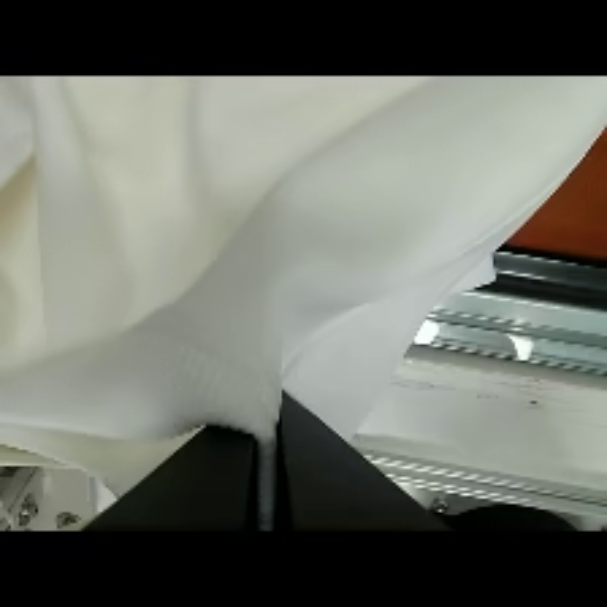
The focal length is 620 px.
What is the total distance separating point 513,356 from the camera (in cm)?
35.5

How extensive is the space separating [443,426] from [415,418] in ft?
0.058

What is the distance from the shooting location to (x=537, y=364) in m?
0.355

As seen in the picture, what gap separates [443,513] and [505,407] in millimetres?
92

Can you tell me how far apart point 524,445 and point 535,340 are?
0.076m

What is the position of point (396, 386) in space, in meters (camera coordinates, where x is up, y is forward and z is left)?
(-0.030, 0.377, -0.081)

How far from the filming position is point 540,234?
1.037 feet

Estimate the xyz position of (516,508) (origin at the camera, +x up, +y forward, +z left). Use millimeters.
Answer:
(-112, 405, -165)

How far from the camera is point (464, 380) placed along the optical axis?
1.208 ft

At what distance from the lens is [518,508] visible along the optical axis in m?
0.405

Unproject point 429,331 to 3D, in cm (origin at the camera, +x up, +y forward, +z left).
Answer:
(0.3, 35.6, -9.5)

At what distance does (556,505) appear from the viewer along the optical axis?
40.2 cm

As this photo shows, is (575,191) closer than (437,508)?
Yes

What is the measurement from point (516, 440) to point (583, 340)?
0.253 ft

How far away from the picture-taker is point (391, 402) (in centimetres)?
38.3

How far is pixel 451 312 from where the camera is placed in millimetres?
347

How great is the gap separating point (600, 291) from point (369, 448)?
163 millimetres

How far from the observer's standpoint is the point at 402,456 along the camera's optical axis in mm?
401

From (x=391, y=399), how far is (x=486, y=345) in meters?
0.065
